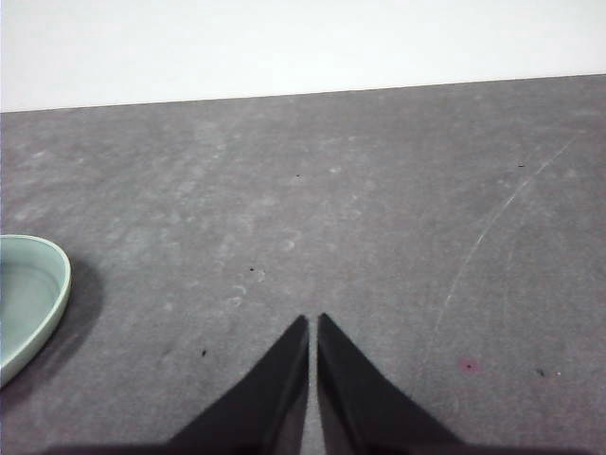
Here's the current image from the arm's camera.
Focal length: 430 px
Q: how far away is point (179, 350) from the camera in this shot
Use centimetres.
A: 27.6 centimetres
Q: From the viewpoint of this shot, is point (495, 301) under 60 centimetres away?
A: yes
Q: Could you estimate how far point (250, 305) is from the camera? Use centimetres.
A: 30.3 centimetres
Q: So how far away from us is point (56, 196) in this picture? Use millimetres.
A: 478 millimetres
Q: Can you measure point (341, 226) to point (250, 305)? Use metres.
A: 0.118 metres
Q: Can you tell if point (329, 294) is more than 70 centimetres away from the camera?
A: no
